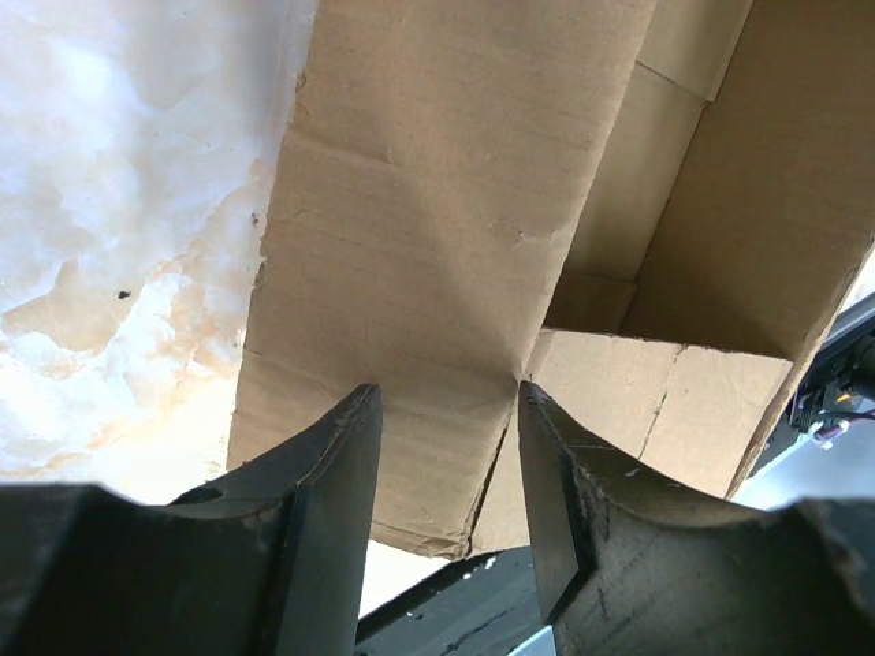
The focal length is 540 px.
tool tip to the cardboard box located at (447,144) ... 6.7 cm
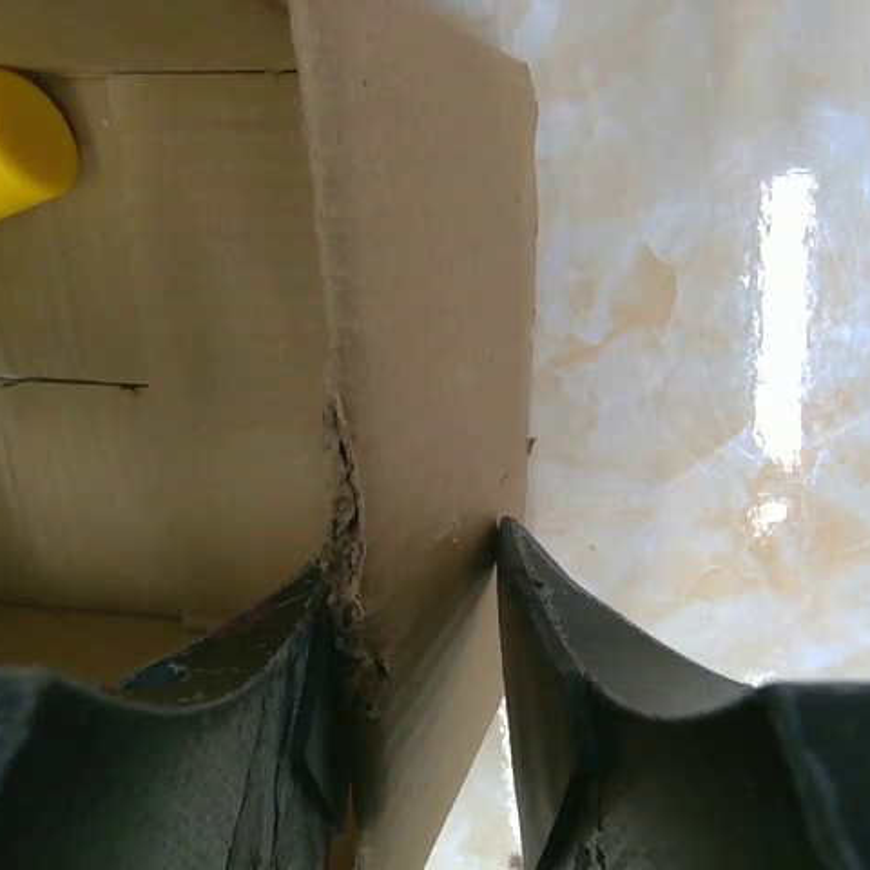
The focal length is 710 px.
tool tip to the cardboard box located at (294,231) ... 8.8 cm
